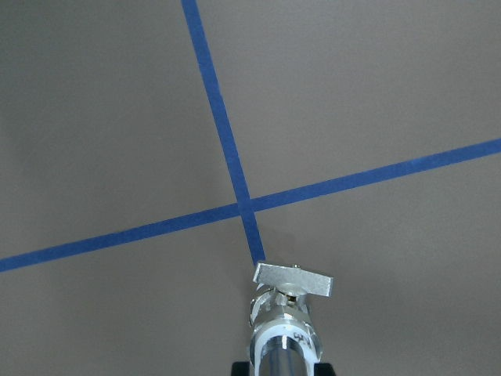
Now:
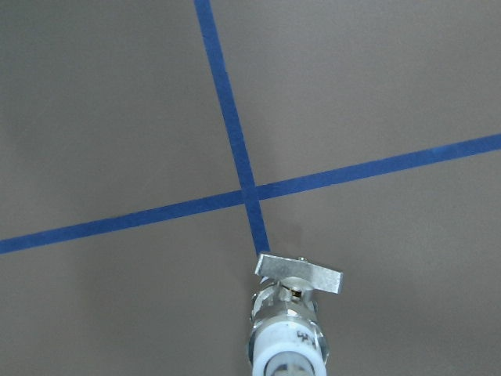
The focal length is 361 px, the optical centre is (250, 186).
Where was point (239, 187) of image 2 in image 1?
[235, 200]
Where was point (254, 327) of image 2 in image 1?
[254, 330]
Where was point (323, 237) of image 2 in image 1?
[314, 244]
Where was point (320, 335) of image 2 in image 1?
[314, 335]
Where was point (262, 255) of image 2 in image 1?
[259, 264]
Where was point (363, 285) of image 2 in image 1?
[352, 287]
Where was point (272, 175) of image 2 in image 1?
[266, 188]
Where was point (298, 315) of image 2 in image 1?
[294, 318]
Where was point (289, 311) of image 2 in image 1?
[285, 315]
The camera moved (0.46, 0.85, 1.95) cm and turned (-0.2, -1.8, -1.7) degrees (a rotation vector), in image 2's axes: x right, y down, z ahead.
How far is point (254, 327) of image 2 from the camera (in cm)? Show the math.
Match in image 1: (254, 330)
Lens distortion: small
Without the rotation = (254, 330) rotated by (0.2, 1.8, 1.7) degrees = (261, 329)
Shift in x = 261 - 254 = 7 px, too small to triangulate
Depth ≈ 18.5 cm
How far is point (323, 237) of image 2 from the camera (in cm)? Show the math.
Match in image 1: (314, 244)
Lens distortion: small
Without the rotation = (314, 244) rotated by (0.2, 1.8, 1.7) degrees = (324, 245)
Shift in y = 245 - 237 = 8 px, too small to triangulate
Depth ≈ 24.7 cm
